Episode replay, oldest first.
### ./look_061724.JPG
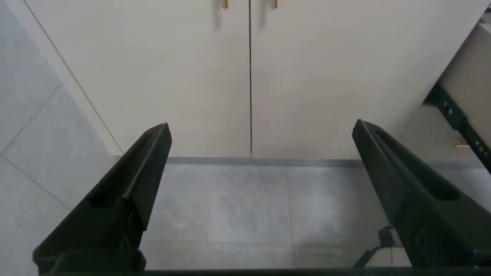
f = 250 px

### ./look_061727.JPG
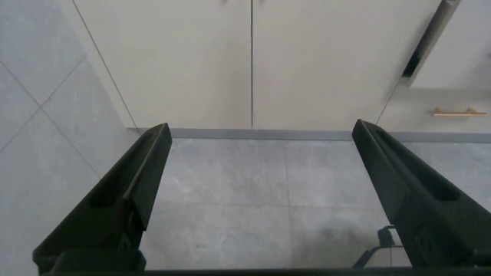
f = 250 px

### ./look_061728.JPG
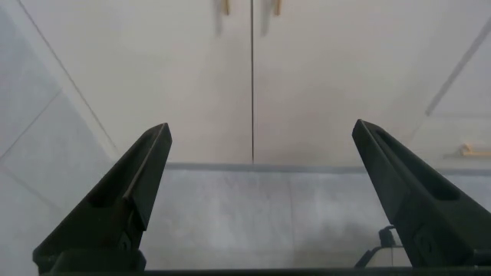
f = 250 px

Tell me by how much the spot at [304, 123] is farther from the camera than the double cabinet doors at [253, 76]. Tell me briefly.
It's 0.104 metres deeper.
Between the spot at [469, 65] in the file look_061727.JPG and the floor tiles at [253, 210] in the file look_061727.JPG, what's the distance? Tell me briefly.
Somewhere around 0.725 metres.
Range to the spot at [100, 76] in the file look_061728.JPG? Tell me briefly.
The depth is 0.545 metres.
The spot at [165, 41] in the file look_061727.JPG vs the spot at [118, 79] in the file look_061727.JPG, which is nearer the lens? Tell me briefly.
The spot at [165, 41] in the file look_061727.JPG is closest.
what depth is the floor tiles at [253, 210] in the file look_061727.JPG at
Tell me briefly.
Depth: 0.827 metres.
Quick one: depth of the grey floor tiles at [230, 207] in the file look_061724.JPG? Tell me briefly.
0.833 metres.
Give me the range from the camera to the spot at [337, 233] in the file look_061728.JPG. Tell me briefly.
That's 0.768 metres.
